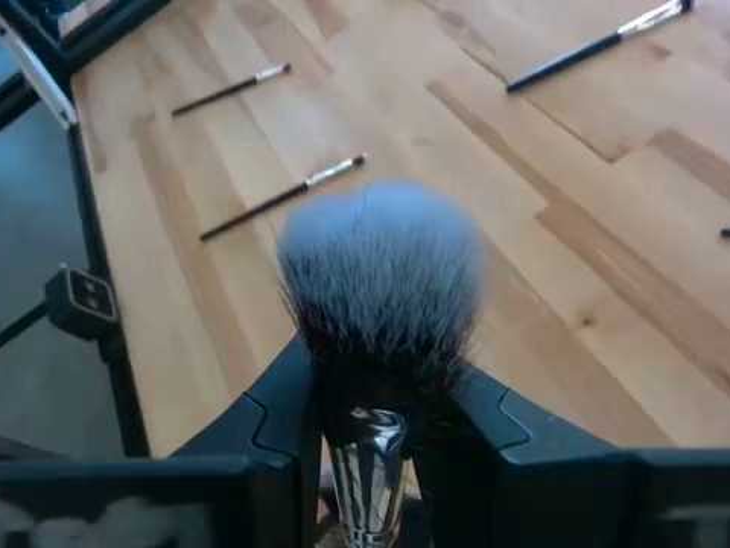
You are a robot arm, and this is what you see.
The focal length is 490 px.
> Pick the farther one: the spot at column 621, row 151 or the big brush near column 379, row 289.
The spot at column 621, row 151
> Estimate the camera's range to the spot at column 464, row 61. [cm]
40.8 cm
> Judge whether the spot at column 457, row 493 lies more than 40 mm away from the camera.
Yep
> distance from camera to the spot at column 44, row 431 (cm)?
143.1 cm
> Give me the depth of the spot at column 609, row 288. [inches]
11.5 in
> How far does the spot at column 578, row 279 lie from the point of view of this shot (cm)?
30.0 cm
